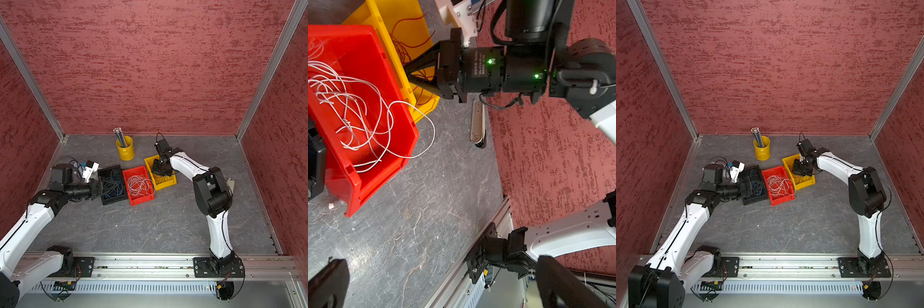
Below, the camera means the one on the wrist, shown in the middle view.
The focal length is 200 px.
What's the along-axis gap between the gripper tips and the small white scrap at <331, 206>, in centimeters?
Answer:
13.3
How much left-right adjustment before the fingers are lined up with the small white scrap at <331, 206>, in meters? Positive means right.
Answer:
-0.140
